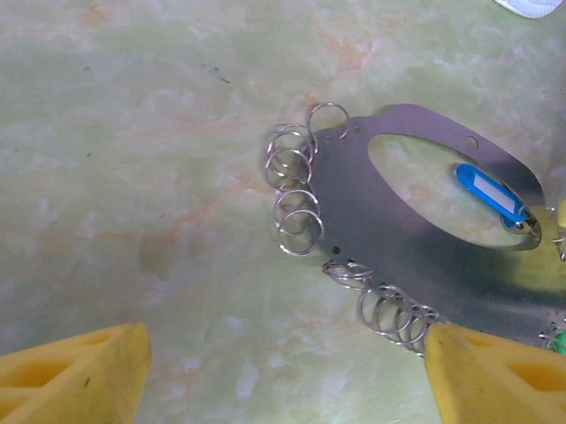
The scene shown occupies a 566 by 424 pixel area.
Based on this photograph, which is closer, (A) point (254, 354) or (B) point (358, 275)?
(A) point (254, 354)

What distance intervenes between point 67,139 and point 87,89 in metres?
0.028

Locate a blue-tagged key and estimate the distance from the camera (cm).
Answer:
[491,194], 20.0 cm

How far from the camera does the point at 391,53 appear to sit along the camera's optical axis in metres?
0.228

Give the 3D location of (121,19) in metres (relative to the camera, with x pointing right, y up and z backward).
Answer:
(-0.086, 0.103, -0.184)

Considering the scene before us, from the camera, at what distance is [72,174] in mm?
152

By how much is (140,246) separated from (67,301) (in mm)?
34

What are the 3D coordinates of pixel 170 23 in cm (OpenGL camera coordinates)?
(-6.3, 10.4, -19.1)

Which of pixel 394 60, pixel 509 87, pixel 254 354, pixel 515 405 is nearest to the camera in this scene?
pixel 515 405

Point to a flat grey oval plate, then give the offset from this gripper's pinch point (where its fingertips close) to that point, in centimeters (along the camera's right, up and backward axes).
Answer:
(370, 220), offset (4.5, 2.5, -8.7)

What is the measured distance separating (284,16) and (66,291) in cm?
19.2

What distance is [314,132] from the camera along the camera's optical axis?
0.193m

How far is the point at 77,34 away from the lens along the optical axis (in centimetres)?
17.4

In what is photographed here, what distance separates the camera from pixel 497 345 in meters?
0.077

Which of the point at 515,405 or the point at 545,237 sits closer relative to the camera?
the point at 515,405

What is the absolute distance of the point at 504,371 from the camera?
6.7 centimetres

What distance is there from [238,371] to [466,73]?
9.46 inches

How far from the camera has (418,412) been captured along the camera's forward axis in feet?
0.519

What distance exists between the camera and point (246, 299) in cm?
15.5
